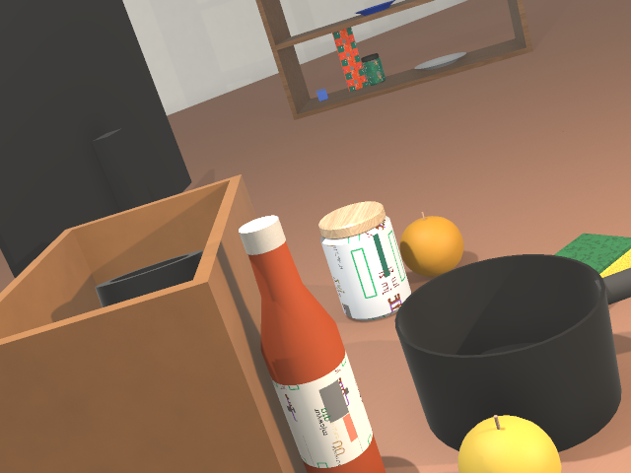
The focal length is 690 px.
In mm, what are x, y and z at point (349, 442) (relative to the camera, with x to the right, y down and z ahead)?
(26, 155, 518)

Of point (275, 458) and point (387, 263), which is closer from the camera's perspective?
point (275, 458)

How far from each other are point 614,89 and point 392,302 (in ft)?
3.107

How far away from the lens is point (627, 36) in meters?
1.975

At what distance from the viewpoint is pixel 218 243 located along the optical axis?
0.514m

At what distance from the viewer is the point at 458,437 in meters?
0.545

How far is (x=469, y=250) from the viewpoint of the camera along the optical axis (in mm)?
917

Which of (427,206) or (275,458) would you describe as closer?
(275,458)

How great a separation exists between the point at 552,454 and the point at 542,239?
0.465m

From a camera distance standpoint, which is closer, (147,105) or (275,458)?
(275,458)

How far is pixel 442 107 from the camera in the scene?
184.7cm

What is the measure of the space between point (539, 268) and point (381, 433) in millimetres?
206

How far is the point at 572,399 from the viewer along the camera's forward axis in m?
0.508

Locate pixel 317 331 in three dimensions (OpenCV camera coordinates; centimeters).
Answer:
(0.2, 6.8, 49.5)

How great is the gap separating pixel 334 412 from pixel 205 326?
0.407ft

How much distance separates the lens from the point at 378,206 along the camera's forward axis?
80.5 centimetres

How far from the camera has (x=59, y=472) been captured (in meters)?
0.485
